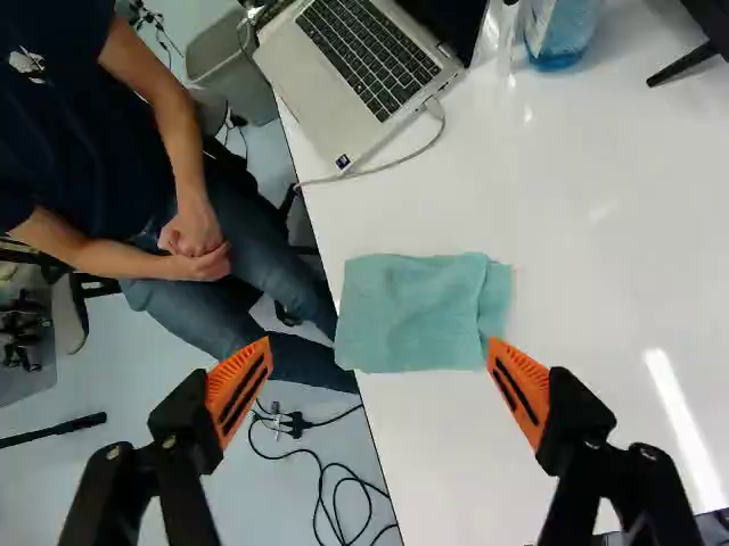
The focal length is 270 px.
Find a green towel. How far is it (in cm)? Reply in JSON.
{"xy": [416, 316], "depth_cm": 29.6}
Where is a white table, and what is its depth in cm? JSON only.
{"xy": [615, 228], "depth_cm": 28.6}
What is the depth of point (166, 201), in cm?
65.3
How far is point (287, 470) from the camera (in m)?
1.219
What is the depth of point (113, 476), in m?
0.090
